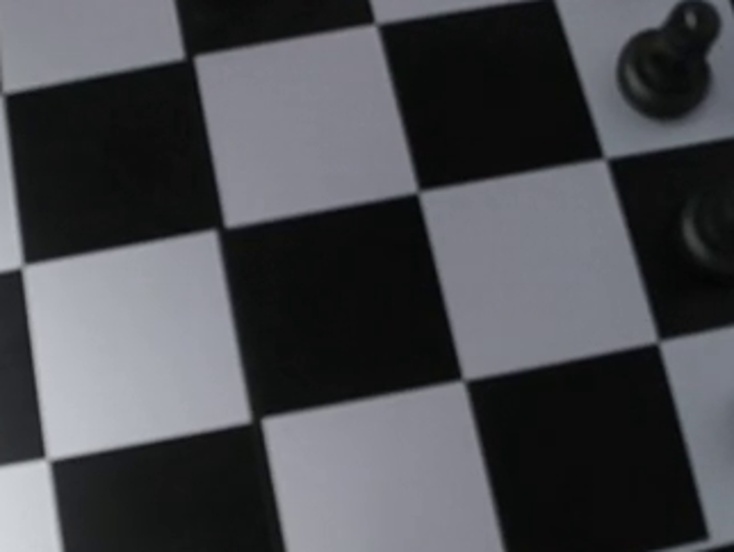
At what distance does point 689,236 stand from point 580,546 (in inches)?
2.02

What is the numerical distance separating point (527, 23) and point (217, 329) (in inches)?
2.95

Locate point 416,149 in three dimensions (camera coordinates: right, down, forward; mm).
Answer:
(8, -21, 189)

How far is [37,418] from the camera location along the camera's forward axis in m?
0.17

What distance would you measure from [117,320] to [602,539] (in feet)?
0.27

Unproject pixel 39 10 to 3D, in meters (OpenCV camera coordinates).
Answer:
(-0.057, -0.046, 0.195)

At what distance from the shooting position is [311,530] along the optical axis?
170 millimetres

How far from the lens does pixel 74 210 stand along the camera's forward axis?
0.18 m

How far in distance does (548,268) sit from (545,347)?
0.043 ft

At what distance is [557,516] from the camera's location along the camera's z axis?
17.2cm

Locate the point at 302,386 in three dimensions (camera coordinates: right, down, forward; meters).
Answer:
(-0.010, 0.017, 0.176)

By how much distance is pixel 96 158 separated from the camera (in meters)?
0.19

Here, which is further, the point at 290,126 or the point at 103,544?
the point at 290,126

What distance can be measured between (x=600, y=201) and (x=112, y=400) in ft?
0.28

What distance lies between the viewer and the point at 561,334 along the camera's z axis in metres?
0.18

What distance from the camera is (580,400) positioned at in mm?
178

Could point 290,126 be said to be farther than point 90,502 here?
Yes

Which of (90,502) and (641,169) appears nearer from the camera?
(90,502)

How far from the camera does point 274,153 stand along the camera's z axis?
18.8 centimetres

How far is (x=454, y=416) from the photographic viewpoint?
0.18 m

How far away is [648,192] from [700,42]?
0.03 metres
